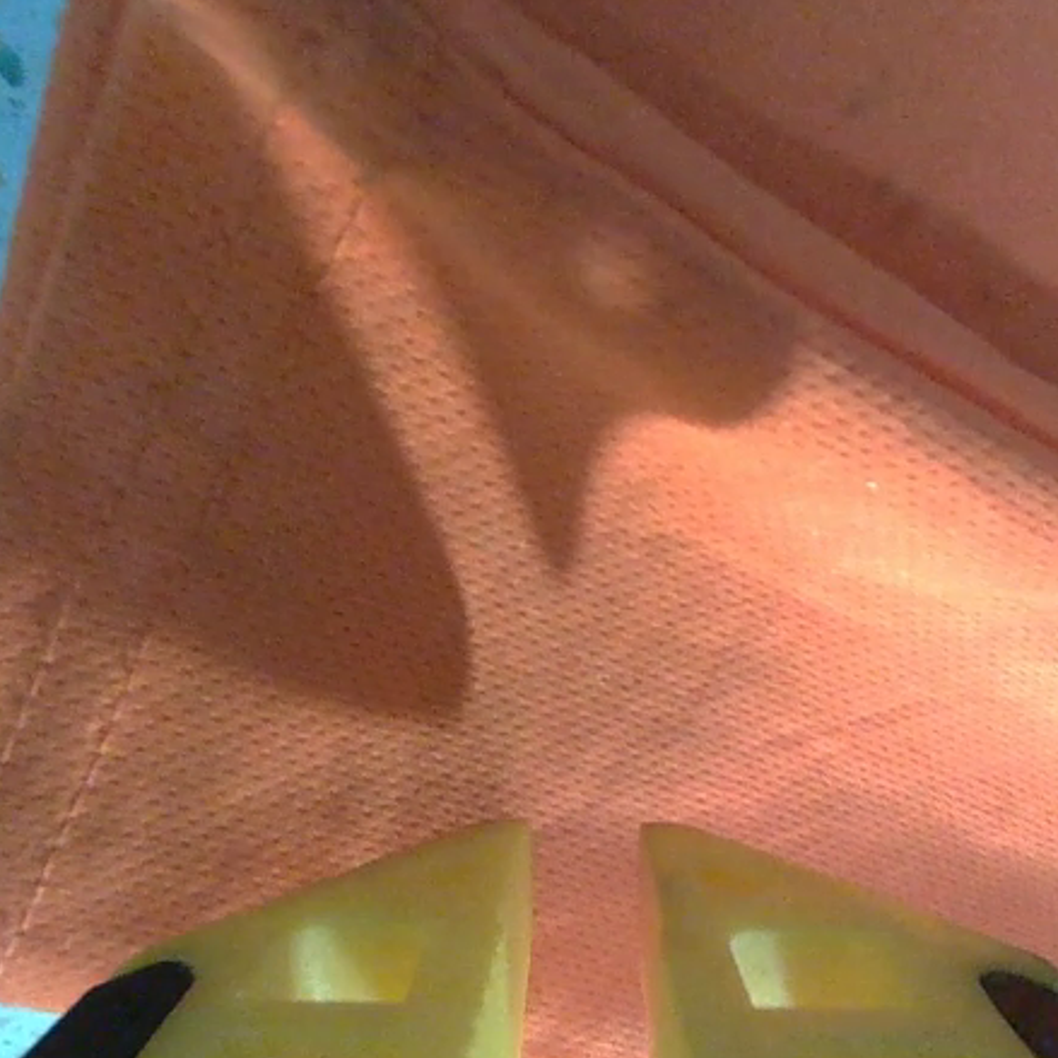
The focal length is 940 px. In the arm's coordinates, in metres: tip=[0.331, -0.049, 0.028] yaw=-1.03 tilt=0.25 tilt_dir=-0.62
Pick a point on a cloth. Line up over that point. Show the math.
Cloth: at (716, 553)
Where the gripper would land: (558, 793)
Error right in the picture ≈ 0.017 m
Error up in the picture ≈ 0.027 m
Picture right, in the arm's axes = (cos(yaw), sin(yaw)) = (cos(-1.03), sin(-1.03)) = (0.515, -0.857)
Picture up, in the arm's axes = (-sin(yaw), cos(yaw)) = (0.857, 0.515)
Move = error right * picture right + error up * picture up = 0.017 * (0.515, -0.857) + 0.027 * (0.857, 0.515) = (0.032, -0.001) m
Target = tip + move = (0.331, -0.049) + (0.032, -0.001) = (0.363, -0.050) m
Distance to move = sqrt(0.032^2 + (-0.001)^2) = 0.032 m
Lined up already (within 0.02 m)? 0.032 >= 0.02, so no
